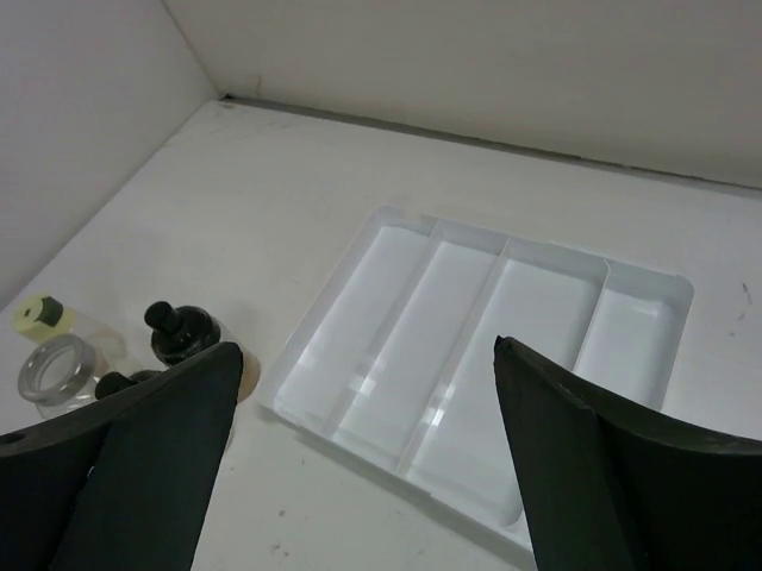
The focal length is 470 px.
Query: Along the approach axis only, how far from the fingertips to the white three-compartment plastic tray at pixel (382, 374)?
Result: I'd say 15.4 centimetres.
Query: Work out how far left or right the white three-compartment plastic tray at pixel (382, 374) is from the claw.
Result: Looks like 0.5 centimetres right.
